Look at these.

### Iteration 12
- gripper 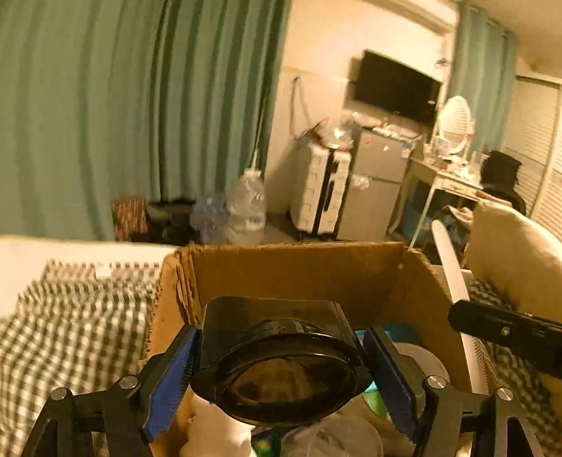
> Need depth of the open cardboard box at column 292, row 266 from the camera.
28.0cm
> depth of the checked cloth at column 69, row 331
24.2cm
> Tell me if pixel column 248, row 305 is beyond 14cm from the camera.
no

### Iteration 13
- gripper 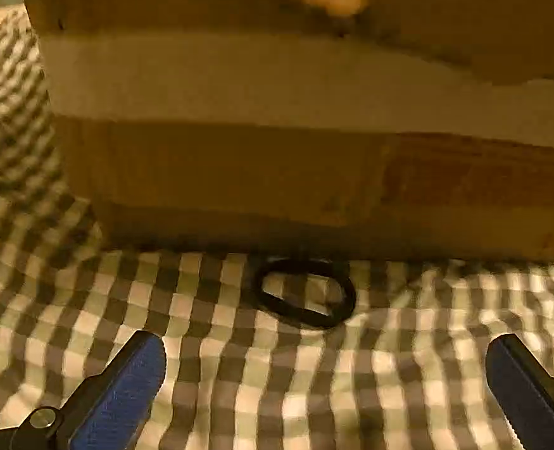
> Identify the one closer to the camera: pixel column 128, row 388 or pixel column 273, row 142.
pixel column 128, row 388
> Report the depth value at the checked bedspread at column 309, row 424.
12.8cm
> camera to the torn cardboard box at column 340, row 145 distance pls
12.2cm
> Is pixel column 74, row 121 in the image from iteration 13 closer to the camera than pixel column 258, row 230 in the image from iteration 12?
yes
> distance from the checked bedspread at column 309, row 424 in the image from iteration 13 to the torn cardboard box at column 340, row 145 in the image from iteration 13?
9.9cm
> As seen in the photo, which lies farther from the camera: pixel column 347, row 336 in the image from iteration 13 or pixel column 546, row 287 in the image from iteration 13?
pixel column 546, row 287 in the image from iteration 13
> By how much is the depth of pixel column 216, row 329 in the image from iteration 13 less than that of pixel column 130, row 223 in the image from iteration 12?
129.7cm
